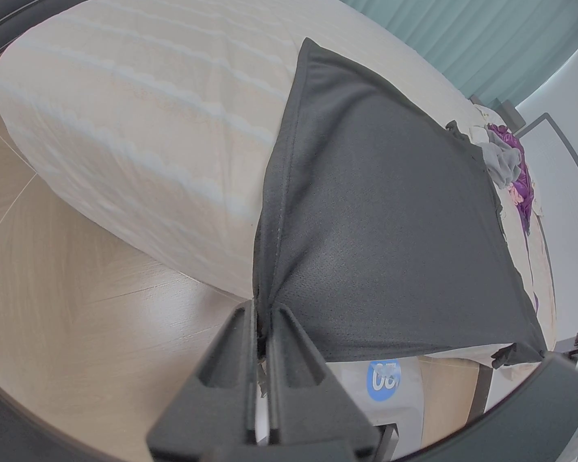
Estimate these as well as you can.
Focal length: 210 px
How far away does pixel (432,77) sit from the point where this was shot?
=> 70.0 centimetres.
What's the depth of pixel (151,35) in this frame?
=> 16.5 centimetres.
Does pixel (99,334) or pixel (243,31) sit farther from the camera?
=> Pixel (99,334).
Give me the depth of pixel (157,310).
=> 44.5 centimetres.
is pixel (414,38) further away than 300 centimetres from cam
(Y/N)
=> N.
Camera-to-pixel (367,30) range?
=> 56.8 centimetres.
